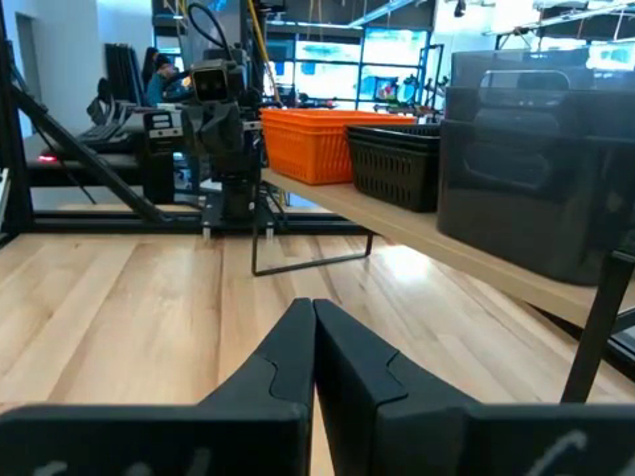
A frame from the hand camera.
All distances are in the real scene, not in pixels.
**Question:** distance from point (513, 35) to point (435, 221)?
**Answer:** Approximately 514.3 centimetres.

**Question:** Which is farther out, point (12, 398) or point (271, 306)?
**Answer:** Point (271, 306).

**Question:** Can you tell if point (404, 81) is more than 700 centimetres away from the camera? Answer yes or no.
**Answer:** No.

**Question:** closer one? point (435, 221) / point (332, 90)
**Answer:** Point (435, 221).

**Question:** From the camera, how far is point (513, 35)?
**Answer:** Approximately 464.0 centimetres.

